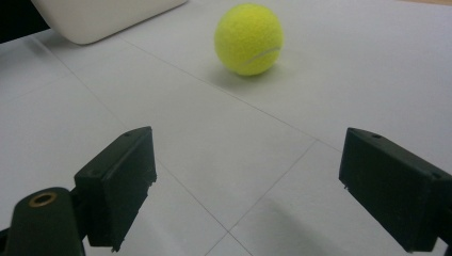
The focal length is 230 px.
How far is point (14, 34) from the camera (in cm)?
44.5
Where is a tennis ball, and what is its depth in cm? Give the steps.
Position in the image: (248, 32)
Edges: (224, 64), (273, 14)
Apparent span = √((273 - 224)² + (64 - 14)²) = 70 px
Actual span ≈ 6.3 cm
Depth = focal length × actual span / apparent span = 230 × 6.3 / 70 = 20.7 cm
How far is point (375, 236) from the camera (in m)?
0.122
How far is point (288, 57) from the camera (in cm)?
26.3
